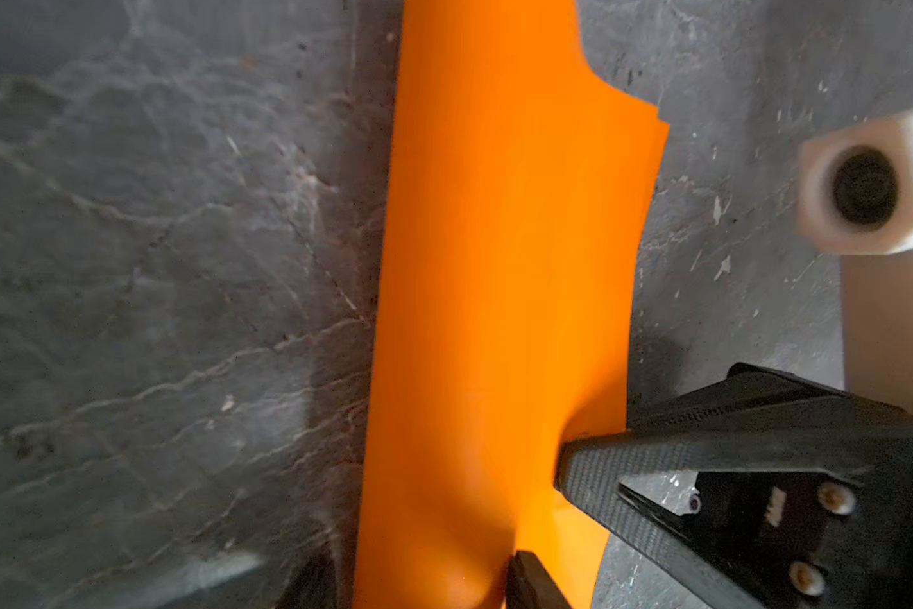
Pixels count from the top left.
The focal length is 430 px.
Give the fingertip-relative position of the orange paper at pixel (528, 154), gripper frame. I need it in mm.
It needs 21 millimeters to the right, 80 millimeters up and 24 millimeters forward.
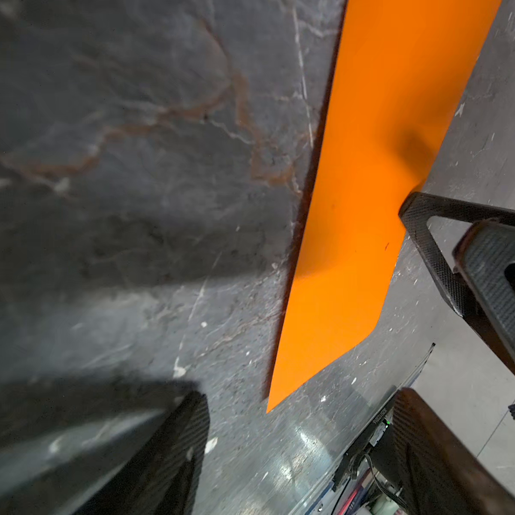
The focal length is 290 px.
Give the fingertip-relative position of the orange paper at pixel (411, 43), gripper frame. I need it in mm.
It needs 39 millimeters to the right, 101 millimeters up and 55 millimeters forward.
